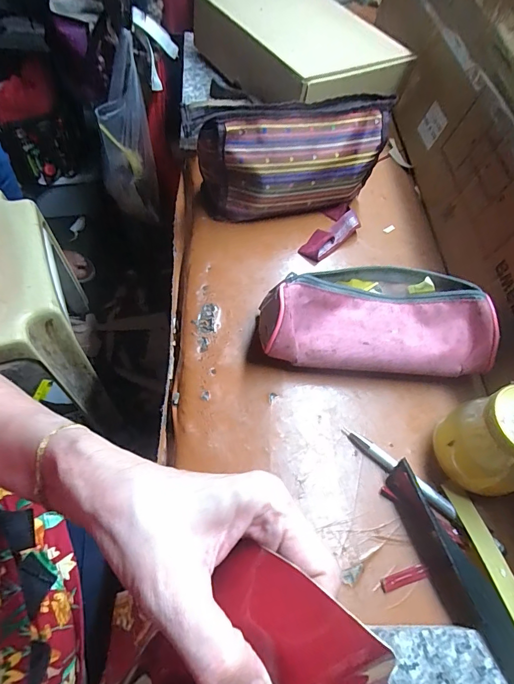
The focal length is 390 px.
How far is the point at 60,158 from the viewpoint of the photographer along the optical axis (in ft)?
3.64

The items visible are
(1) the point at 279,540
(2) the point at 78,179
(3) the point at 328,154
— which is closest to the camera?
(1) the point at 279,540

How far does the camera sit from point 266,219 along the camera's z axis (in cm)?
47.7

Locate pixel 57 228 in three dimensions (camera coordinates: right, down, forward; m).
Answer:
(-0.635, -0.362, 1.246)

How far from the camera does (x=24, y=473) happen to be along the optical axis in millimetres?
219

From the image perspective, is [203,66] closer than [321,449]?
No

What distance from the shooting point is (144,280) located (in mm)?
1172

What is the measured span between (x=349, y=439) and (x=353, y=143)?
0.33 m

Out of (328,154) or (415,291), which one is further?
(328,154)

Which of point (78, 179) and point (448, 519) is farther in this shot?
point (78, 179)

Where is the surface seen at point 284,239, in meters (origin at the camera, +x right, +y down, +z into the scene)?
(0.033, -0.122, 0.466)

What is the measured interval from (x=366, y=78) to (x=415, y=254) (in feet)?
0.79

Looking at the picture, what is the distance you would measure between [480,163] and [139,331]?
0.90 m

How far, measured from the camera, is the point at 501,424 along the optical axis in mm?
266

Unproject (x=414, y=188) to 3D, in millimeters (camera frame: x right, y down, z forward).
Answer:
(216, -212, 538)

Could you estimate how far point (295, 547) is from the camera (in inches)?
6.36

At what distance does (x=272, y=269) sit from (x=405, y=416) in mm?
207

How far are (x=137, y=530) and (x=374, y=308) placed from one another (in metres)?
0.28

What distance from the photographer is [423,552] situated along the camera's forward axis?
0.30m

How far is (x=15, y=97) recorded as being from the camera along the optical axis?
1009mm

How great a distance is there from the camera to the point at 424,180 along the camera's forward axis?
52.9 centimetres

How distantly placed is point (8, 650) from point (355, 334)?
0.34m

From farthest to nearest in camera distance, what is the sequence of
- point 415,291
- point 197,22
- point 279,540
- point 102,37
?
point 102,37, point 197,22, point 415,291, point 279,540
